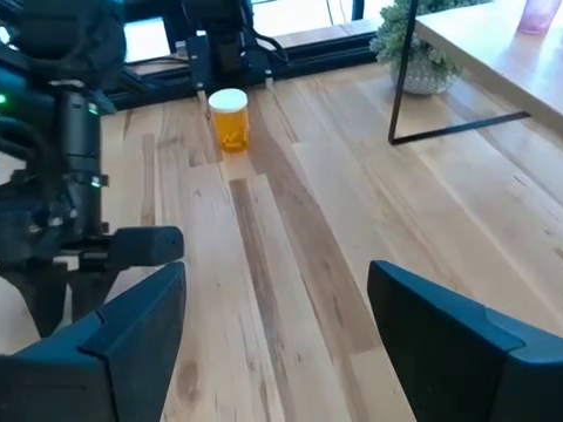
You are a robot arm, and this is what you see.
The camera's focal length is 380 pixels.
**Question:** A robot computes the horizontal offset from the white cap at <228, 101> to the pink bottle at <537, 19> in image pixels, with x increasing rightward. Is that offset positive or negative?
**Answer:** positive

**Question:** Which gripper side, left or right, should face the pink bottle at <537, 19> for a sideways push, as the camera sees it?
**Answer:** right

**Question:** Would a camera move just long enough to touch the pink bottle at <537, 19> be too short to touch the white cap at <228, 101>?
**Answer:** yes

**Question:** With focus locked on the white cap at <228, 101>, does the pink bottle at <537, 19> sit in front of the focus or behind the focus?
**Answer:** in front of the focus

